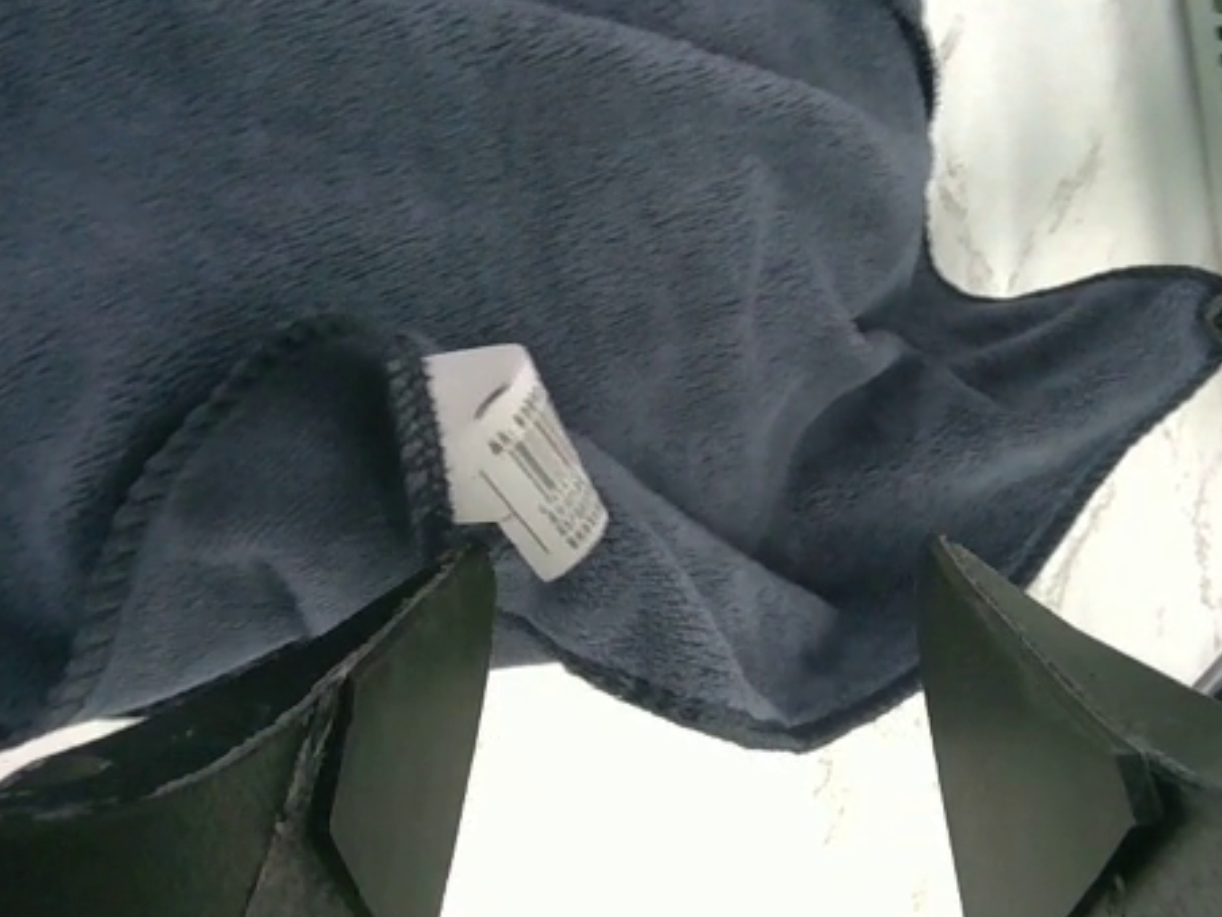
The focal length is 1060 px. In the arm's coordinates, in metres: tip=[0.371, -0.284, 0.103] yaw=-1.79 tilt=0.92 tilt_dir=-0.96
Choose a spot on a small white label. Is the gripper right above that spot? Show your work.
Small white label: at (517, 477)
Going straight down, the gripper lands at: (590, 525)
Error right in the picture ≈ -0.015 m
Error up in the picture ≈ 0.012 m
Picture right, in the arm's axes = (cos(yaw), sin(yaw)) = (cos(-1.79), sin(-1.79)) = (-0.217, -0.976)
Picture up, in the arm's axes = (-sin(yaw), cos(yaw)) = (0.976, -0.217)
Move = error right × picture right + error up × picture up = -0.015 × (-0.217, -0.976) + 0.012 × (0.976, -0.217) = (0.015, 0.012) m
Goal = tip + move = (0.371, -0.284) + (0.015, 0.012) = (0.386, -0.272) m
Distance to move = √(0.015² + 0.012²) = 0.019 m
Lined up (within 0.02 m)? 0.019 < 0.02, so yes
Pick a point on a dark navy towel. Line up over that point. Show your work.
Dark navy towel: at (552, 71)
Going straight down, the gripper lands at: (590, 525)
Error right in the picture ≈ 0.007 m (measured parallel to the ground, though from here the point appears left of the landing spot)
Error up in the picture ≈ 0.070 m
Picture right, in the arm's axes = (cos(yaw), sin(yaw)) = (cos(-1.79), sin(-1.79)) = (-0.217, -0.976)
Picture up, in the arm's axes = (-sin(yaw), cos(yaw)) = (0.976, -0.217)
Move = error right × picture right + error up × picture up = 0.007 × (-0.217, -0.976) + 0.070 × (0.976, -0.217) = (0.067, -0.022) m
Goal = tip + move = (0.371, -0.284) + (0.067, -0.022) = (0.438, -0.306) m
Distance to move = √(0.067² + (-0.022)²) = 0.071 m
Lined up already (within 0.02 m)? 0.071 ≥ 0.02, so no
